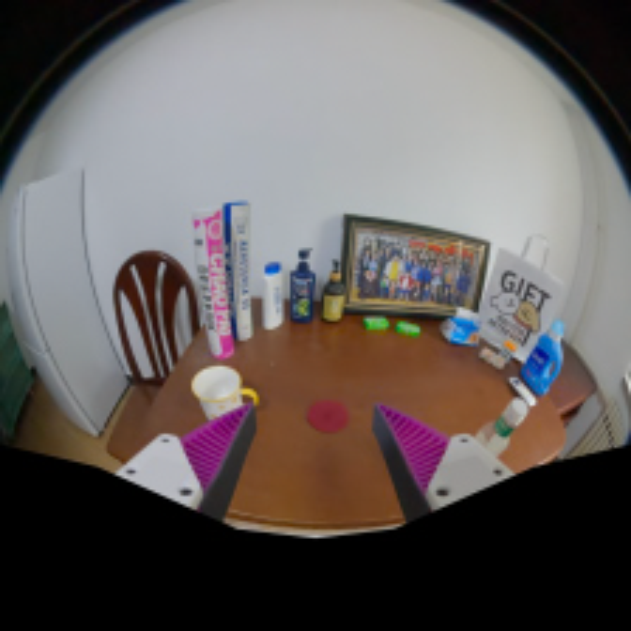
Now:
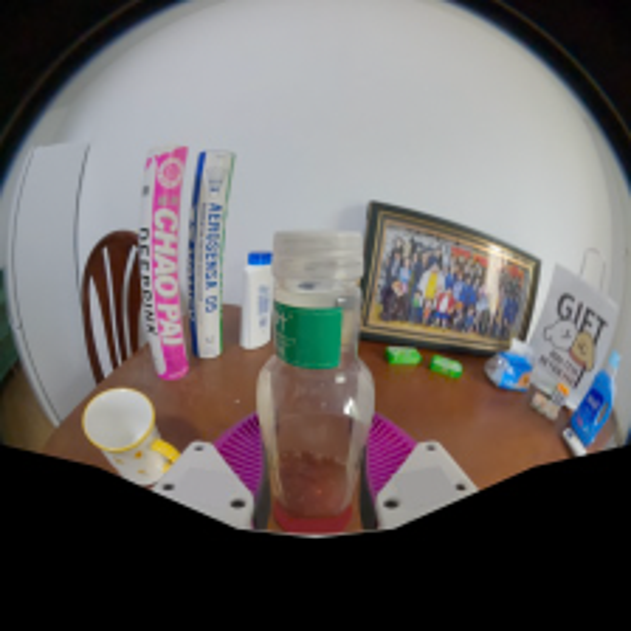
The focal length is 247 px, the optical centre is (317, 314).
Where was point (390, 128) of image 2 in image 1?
[357, 149]
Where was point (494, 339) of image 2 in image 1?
[450, 306]
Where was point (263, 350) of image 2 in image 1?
[279, 329]
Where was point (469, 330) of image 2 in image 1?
[427, 301]
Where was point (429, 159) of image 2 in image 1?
[390, 172]
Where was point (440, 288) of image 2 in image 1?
[401, 272]
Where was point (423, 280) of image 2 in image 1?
[388, 267]
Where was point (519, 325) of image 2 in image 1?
[472, 294]
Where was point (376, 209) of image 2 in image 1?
[348, 220]
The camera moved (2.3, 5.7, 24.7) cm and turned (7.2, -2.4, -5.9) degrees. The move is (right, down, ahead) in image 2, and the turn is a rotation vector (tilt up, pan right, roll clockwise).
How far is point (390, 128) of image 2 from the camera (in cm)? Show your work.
Match in image 1: (357, 149)
Lens distortion: too large to triangulate
Depth by eye ≈ 49.9 cm
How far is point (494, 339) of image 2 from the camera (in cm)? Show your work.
Match in image 1: (450, 306)
Lens distortion: too large to triangulate
Depth by eye ≈ 60.2 cm
